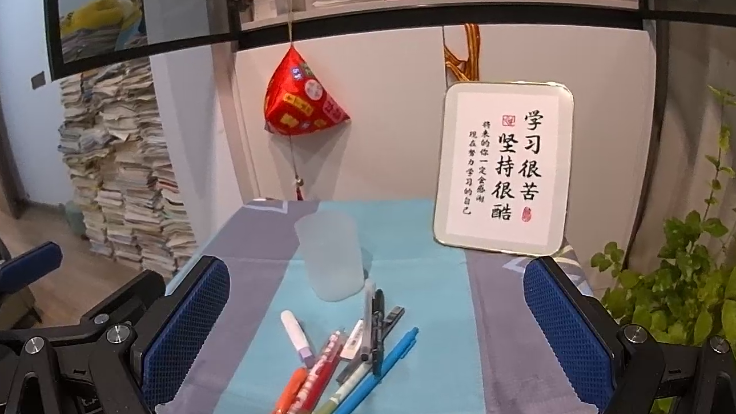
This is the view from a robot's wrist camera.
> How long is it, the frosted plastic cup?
11.6 cm.
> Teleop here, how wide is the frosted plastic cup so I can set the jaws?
7.2 cm.
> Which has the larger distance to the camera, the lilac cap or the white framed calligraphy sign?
The white framed calligraphy sign.
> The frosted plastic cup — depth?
39.3 cm.
